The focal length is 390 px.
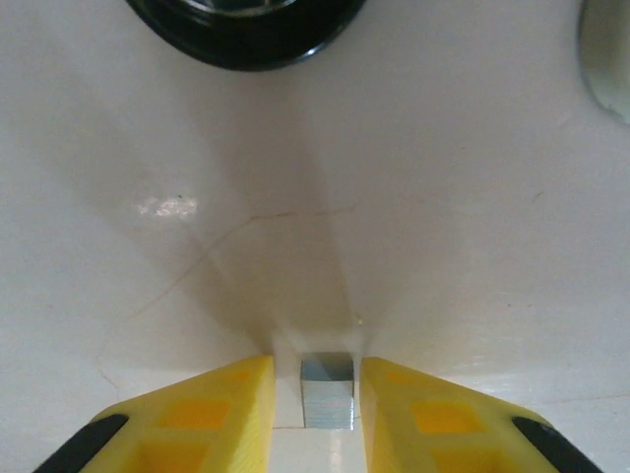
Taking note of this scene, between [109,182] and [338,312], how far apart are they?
0.172 ft

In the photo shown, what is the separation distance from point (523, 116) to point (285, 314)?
5.9cm

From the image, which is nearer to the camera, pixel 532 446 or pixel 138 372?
pixel 532 446

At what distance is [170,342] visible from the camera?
0.091 metres

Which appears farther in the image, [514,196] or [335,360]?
[335,360]

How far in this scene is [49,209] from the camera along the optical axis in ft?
0.240

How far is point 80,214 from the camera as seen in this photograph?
0.241ft

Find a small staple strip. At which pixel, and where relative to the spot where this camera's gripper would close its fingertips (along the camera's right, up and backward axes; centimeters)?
(327,391), offset (0.2, -0.4, 0.1)

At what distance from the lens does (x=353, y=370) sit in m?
0.093

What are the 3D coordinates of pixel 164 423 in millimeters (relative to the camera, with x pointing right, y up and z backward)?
(-25, -31, -64)

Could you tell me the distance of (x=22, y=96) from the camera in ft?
0.204

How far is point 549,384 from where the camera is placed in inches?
3.79

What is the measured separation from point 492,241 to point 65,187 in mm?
81

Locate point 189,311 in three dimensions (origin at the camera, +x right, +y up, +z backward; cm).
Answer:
(-2.8, -1.7, -8.6)

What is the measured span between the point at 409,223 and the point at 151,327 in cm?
6.2

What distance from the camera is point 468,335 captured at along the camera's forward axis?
0.288ft

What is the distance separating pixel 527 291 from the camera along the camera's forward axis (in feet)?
0.265
